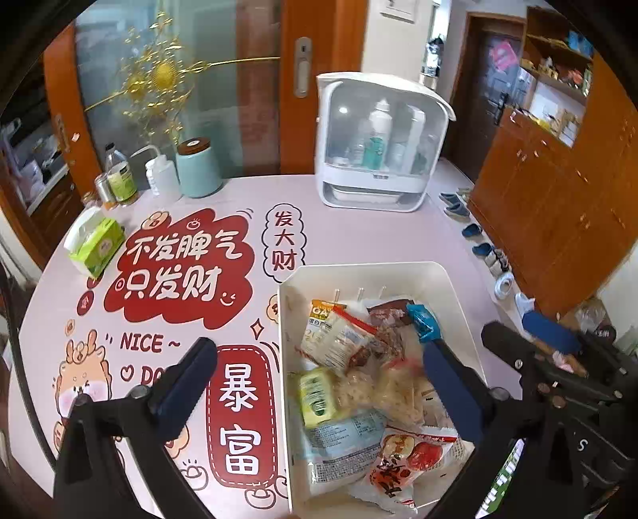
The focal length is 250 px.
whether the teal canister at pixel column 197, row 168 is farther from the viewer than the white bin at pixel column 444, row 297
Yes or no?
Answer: Yes
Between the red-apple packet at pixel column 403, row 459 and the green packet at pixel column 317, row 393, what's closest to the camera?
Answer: The red-apple packet is the nearer one.
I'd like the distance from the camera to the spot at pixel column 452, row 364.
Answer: The spot at pixel column 452, row 364 sits about 82 millimetres away.
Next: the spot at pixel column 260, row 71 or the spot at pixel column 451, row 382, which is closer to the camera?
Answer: The spot at pixel column 451, row 382 is closer.
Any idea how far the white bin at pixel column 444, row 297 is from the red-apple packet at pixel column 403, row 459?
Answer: It comes to 236 millimetres.
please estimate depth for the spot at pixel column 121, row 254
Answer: That's 427 millimetres.
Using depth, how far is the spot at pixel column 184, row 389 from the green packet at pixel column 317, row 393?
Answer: I'd say 200 millimetres.
